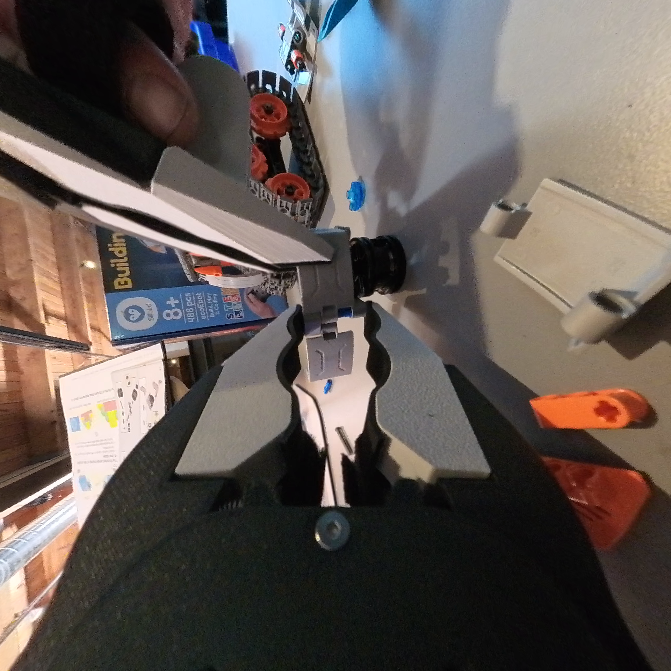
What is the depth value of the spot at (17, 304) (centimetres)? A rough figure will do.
349 centimetres
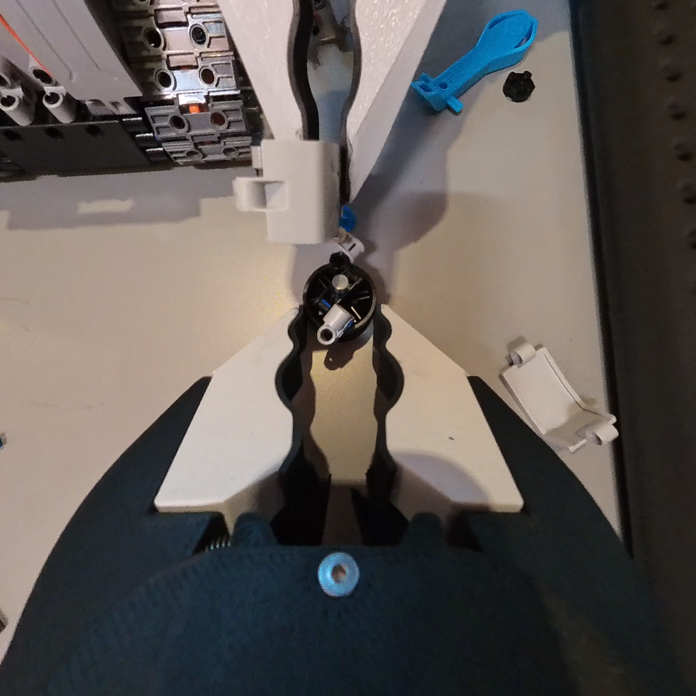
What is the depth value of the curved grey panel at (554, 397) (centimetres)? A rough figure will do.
15 centimetres
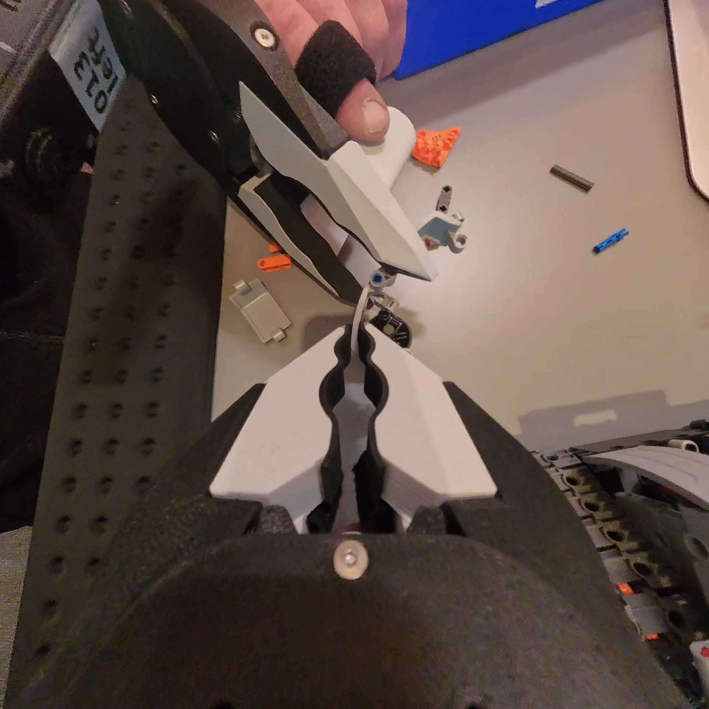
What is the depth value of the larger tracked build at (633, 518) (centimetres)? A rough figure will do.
12 centimetres
